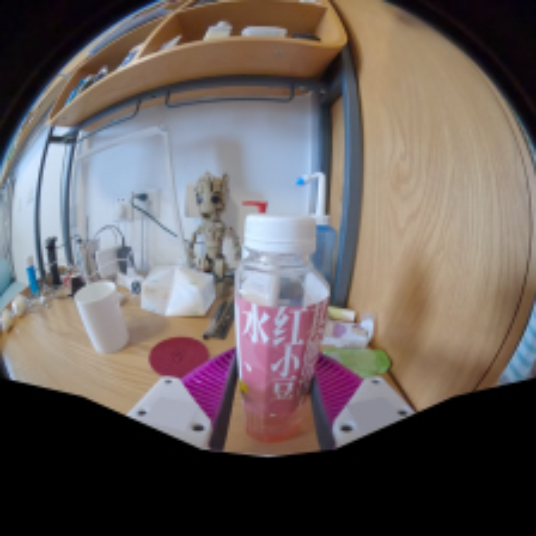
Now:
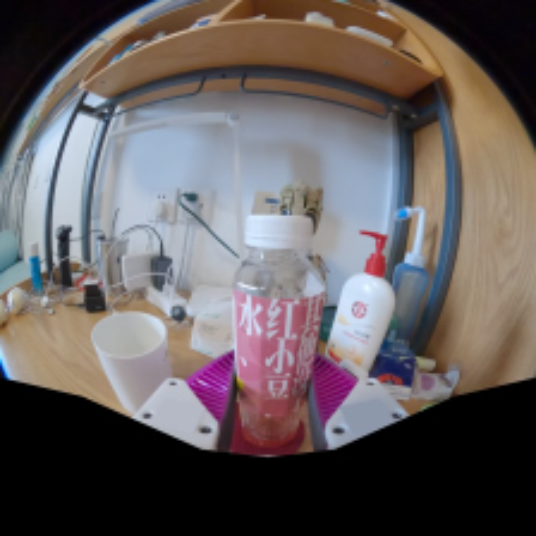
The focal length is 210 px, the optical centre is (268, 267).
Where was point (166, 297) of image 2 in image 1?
[129, 278]
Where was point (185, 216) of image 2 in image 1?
[139, 213]
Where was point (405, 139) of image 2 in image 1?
[323, 114]
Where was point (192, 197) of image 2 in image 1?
[143, 197]
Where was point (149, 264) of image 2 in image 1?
[115, 254]
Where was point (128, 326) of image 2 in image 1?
[96, 292]
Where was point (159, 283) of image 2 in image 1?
[123, 268]
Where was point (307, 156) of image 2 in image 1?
[229, 147]
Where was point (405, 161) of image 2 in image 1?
[320, 133]
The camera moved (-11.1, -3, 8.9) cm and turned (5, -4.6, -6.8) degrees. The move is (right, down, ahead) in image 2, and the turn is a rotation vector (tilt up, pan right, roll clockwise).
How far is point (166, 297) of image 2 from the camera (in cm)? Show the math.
Same point in image 1: (129, 278)
Lens distortion: too large to triangulate
Depth by eye ≈ 35.1 cm
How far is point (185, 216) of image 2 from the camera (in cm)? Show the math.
Same point in image 1: (139, 213)
Lens distortion: too large to triangulate
Depth by eye ≈ 44.5 cm
